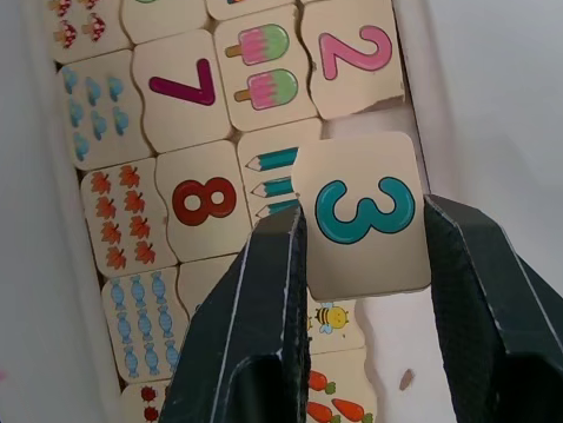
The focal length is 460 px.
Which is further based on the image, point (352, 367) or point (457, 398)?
point (352, 367)

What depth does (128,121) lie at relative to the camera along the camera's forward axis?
155mm

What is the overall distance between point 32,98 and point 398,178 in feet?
0.447

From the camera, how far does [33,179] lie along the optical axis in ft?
0.558

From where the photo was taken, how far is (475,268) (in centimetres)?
6.9

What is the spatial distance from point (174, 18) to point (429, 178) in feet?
0.314

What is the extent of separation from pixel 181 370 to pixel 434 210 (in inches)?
2.21

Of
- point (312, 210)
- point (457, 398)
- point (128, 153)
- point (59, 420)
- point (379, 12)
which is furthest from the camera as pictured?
point (59, 420)

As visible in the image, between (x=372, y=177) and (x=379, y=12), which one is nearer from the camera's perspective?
(x=372, y=177)

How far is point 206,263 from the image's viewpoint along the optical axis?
154 mm

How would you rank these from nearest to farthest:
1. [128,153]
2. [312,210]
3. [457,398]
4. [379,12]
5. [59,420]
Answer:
1. [457,398]
2. [312,210]
3. [379,12]
4. [128,153]
5. [59,420]

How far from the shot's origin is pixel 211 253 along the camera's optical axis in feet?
0.502

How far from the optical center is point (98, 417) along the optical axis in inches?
6.83

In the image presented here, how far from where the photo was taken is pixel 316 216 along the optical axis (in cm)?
10.0

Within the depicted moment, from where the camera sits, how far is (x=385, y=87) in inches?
5.39

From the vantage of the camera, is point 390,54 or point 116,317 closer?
point 390,54

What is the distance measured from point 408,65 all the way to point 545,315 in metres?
0.095

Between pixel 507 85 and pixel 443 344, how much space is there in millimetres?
88

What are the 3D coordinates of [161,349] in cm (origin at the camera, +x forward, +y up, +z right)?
(16.0, -4.6, -4.0)

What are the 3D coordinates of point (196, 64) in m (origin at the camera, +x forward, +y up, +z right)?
(0.148, 0.047, -0.027)

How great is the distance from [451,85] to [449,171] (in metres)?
0.027

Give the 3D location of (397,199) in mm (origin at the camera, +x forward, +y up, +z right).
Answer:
(97, 3, 25)

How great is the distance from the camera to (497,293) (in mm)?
64
